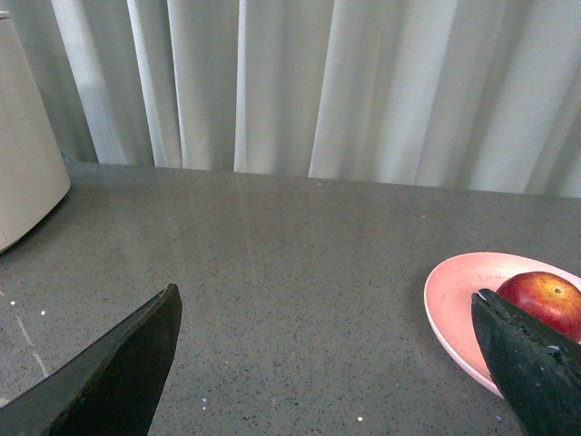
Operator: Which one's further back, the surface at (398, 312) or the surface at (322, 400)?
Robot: the surface at (398, 312)
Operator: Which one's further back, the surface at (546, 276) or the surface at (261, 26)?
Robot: the surface at (261, 26)
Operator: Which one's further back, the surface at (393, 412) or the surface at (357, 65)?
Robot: the surface at (357, 65)
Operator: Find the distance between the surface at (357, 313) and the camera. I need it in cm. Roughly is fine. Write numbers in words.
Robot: forty-two centimetres
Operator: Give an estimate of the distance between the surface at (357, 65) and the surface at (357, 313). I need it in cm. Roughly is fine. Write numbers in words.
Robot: forty-two centimetres
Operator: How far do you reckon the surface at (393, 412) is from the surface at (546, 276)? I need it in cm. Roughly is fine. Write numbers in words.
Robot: twenty-one centimetres
